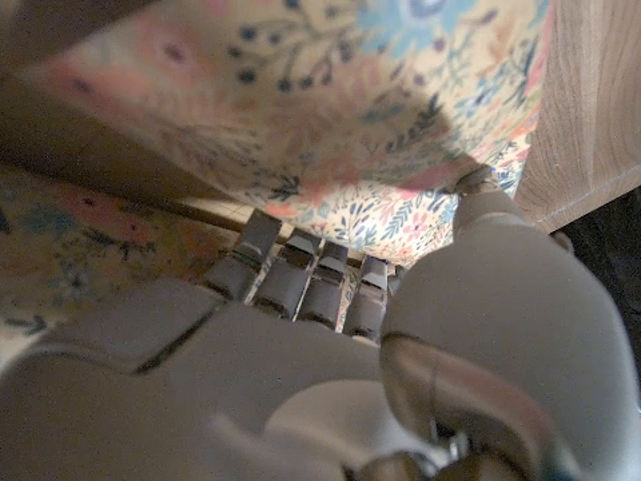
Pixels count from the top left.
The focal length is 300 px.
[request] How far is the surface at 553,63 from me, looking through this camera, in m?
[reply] 0.117m
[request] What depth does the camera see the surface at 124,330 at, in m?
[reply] 0.064m
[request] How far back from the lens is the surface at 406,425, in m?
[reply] 0.053m
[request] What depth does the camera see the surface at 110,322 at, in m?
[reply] 0.065m
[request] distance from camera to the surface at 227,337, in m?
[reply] 0.068m
